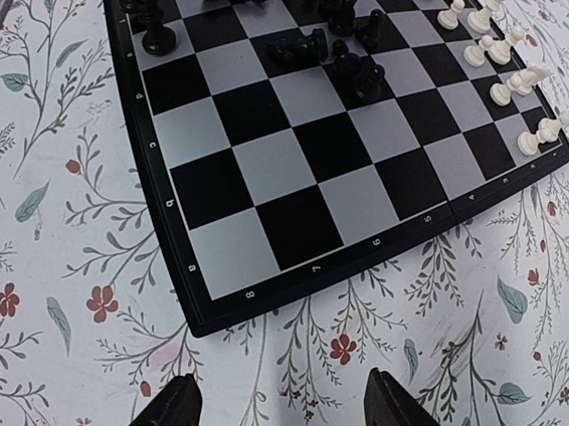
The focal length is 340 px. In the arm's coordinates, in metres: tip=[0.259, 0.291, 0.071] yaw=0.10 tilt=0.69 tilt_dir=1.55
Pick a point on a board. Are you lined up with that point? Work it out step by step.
Board: at (285, 187)
Going straight down, the gripper lands at: (267, 357)
Error right in the picture: about 0.009 m
Error up in the picture: about 0.080 m
Picture right, in the arm's axes = (cos(yaw), sin(yaw)) = (cos(0.10), sin(0.10)) = (0.995, 0.100)
Picture up, in the arm's axes = (-sin(yaw), cos(yaw)) = (-0.100, 0.995)
Move = error right * picture right + error up * picture up = 0.009 * (0.995, 0.100) + 0.080 * (-0.100, 0.995) = (0.001, 0.081) m
New position = tip + move = (0.259, 0.291) + (0.001, 0.081) = (0.260, 0.372) m
Distance to move = sqrt(0.001^2 + 0.081^2) = 0.081 m
Lined up (within 0.02 m)? 0.081 >= 0.02, so no
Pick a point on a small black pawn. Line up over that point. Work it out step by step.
Small black pawn: at (369, 86)
Going straight down, the gripper lands at: (267, 357)
Error right in the picture: about 0.056 m
Error up in the picture: about 0.135 m
Picture right, in the arm's axes = (cos(yaw), sin(yaw)) = (cos(0.10), sin(0.10)) = (0.995, 0.100)
Picture up, in the arm's axes = (-sin(yaw), cos(yaw)) = (-0.100, 0.995)
Move = error right * picture right + error up * picture up = 0.056 * (0.995, 0.100) + 0.135 * (-0.100, 0.995) = (0.042, 0.140) m
New position = tip + move = (0.259, 0.291) + (0.042, 0.140) = (0.301, 0.431) m
Distance to move = sqrt(0.042^2 + 0.140^2) = 0.146 m
Already lined up (within 0.02 m)? 0.146 >= 0.02, so no
